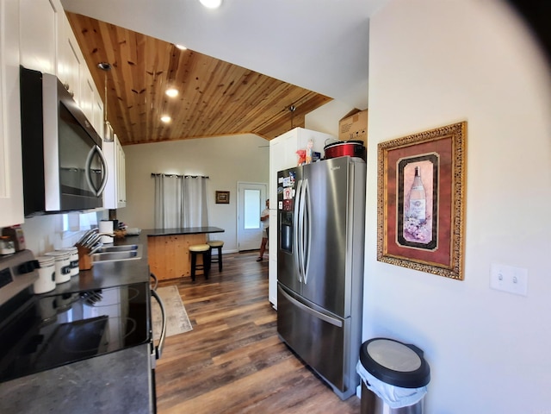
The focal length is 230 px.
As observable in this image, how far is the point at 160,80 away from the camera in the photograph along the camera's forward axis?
257 centimetres

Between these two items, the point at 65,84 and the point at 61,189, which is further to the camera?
the point at 65,84

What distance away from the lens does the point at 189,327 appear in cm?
260

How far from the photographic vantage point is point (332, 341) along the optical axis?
5.63 ft

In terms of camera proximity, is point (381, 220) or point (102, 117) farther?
point (102, 117)

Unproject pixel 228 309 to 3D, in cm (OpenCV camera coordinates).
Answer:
(-63, 137, 306)

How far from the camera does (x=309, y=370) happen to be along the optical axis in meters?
1.97

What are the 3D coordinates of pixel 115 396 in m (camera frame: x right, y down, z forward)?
(-0.41, 0.48, 0.58)

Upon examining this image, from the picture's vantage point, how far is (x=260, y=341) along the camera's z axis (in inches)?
93.3

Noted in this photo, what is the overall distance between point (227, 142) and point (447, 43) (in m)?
5.81

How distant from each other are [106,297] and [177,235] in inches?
127

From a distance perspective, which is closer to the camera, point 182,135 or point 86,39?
point 86,39

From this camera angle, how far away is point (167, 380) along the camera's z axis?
1.82m

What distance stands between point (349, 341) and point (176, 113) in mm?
3922

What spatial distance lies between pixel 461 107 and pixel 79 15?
2.49 meters

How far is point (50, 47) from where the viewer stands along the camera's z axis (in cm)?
97

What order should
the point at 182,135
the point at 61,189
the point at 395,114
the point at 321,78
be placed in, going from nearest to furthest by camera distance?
the point at 61,189 < the point at 395,114 < the point at 321,78 < the point at 182,135

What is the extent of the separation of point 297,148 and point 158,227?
14.2 ft

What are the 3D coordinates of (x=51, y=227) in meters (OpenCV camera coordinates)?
(-1.59, 0.14, 1.61)

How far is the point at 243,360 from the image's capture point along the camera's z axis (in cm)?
206

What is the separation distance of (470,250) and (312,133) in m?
2.02

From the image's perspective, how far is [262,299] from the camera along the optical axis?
11.1ft

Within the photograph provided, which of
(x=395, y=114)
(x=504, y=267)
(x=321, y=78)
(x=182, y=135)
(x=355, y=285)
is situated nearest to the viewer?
(x=504, y=267)
